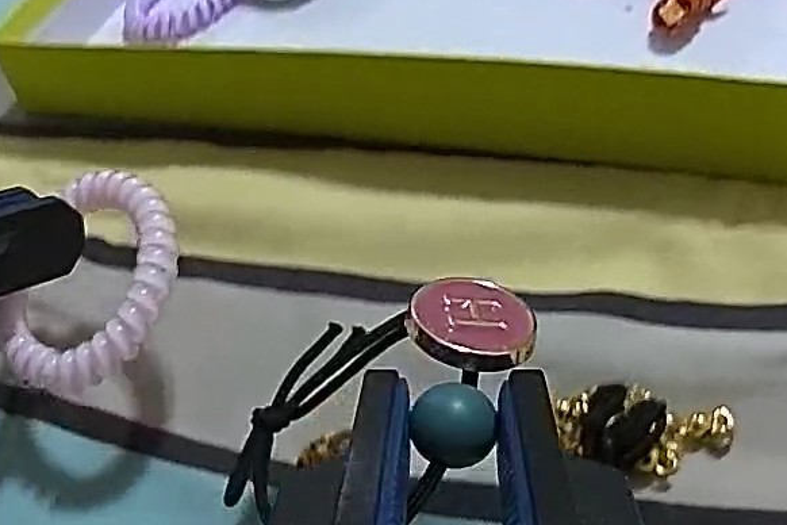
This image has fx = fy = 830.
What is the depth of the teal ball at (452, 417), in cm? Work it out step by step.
True span ≈ 1.3 cm
Edges: (452, 382), (452, 467)
Apparent span = 467 − 382 = 85 px
Depth = focal length × true span ÷ apparent span = 830 × 1.3 ÷ 85 = 12.7 cm
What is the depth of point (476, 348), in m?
0.12
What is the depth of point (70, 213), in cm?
18.1
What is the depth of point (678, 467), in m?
0.15
